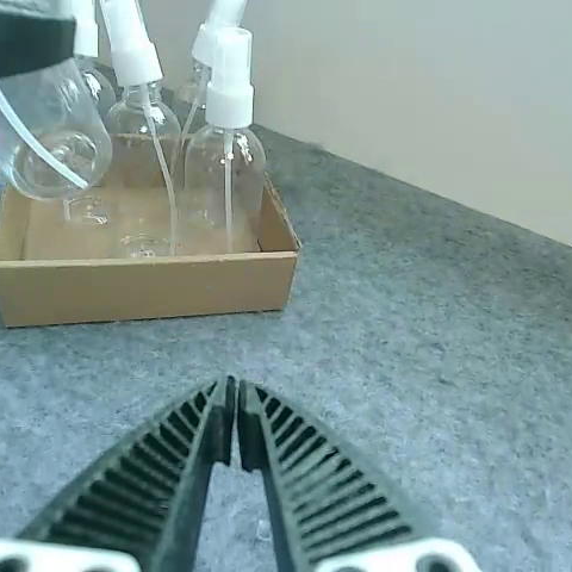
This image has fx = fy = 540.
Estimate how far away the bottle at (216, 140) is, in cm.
27.4
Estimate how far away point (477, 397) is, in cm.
28.4
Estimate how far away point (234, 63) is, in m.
0.24
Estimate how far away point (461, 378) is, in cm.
29.5
